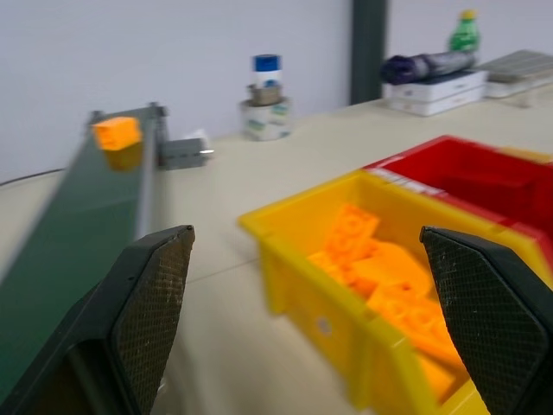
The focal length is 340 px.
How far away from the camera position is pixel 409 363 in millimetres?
142

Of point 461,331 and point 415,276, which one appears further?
point 415,276

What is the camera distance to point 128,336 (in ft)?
0.199

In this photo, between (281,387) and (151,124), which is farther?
(151,124)

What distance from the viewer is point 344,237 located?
0.283 metres

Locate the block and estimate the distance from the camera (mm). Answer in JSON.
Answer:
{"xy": [117, 139], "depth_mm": 426}

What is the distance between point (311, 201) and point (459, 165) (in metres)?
0.170

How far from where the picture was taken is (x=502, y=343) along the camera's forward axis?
0.066 meters

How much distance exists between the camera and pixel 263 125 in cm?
58.8

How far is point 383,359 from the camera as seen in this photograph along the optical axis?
0.495ft

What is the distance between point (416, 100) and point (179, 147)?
1.438 ft

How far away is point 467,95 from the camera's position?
66.6 centimetres

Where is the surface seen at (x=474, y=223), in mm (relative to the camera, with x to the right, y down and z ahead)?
(126, 9, 216)

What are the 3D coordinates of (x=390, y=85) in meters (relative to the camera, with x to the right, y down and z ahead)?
(0.217, -0.237, 0.646)

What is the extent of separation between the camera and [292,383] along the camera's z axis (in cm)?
21.1

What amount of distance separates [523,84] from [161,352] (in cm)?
80.3

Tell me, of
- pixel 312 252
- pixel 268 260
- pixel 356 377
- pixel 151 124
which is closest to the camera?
pixel 356 377

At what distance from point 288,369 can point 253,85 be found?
1.585ft
